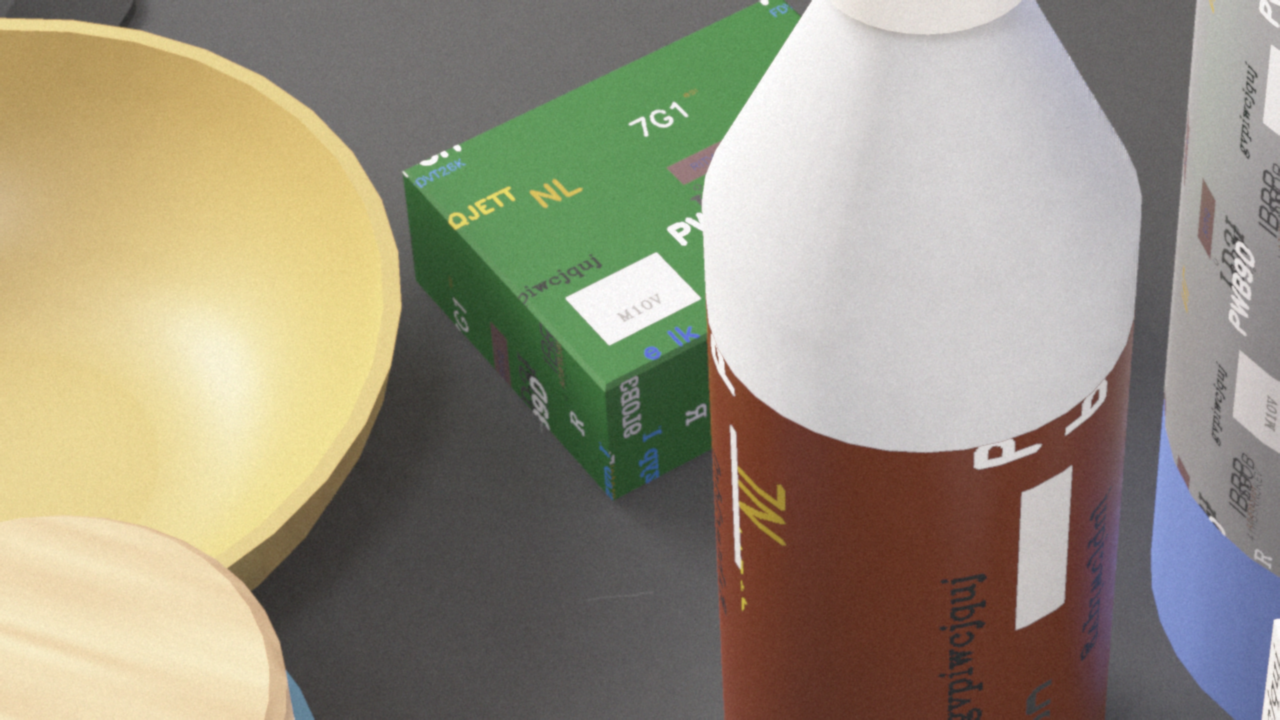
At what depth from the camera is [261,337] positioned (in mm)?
672

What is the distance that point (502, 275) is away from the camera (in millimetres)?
656

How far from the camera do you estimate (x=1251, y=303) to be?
55.5cm

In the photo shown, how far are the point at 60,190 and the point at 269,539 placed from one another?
0.397 feet

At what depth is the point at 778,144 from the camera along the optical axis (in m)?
0.50

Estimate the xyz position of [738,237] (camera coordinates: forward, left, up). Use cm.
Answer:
(51.0, -1.3, 1.6)

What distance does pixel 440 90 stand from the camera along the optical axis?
0.73m

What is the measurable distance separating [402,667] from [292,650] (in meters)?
0.02

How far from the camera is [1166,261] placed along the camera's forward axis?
0.69m

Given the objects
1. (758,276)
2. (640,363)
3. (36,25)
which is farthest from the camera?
(36,25)

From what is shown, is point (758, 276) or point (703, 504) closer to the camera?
point (758, 276)

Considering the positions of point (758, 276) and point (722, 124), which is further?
point (722, 124)

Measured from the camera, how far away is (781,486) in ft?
1.74

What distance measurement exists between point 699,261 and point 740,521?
0.381ft

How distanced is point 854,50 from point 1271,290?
0.09 m

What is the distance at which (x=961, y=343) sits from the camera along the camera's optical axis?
0.50 metres

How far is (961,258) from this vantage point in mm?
495

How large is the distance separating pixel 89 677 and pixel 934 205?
12.4cm

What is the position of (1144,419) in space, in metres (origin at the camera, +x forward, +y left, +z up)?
(0.665, -0.088, -0.010)

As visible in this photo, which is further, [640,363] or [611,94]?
[611,94]

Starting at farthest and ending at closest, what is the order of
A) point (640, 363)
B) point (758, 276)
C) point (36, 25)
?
point (36, 25) → point (640, 363) → point (758, 276)

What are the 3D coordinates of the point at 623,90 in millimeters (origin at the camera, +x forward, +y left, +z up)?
(686, 3, 49)

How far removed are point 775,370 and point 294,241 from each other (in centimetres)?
17.8
